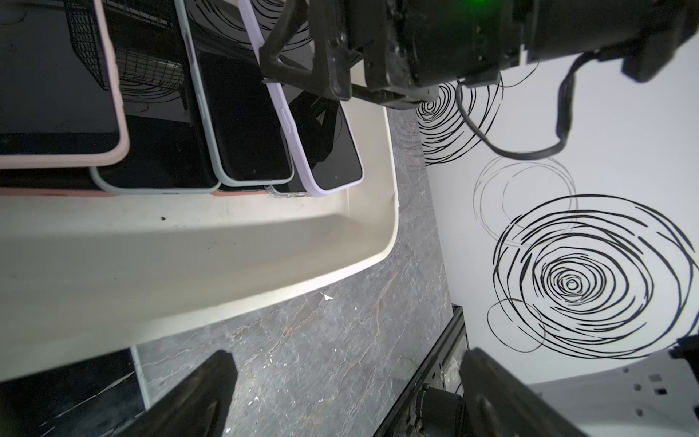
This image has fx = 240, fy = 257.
Operator: To center the phone at [62, 110] on the gripper's axis, what sideways and vertical motion is required?
Robot: 14.9 centimetres to the left; 7.9 centimetres up.
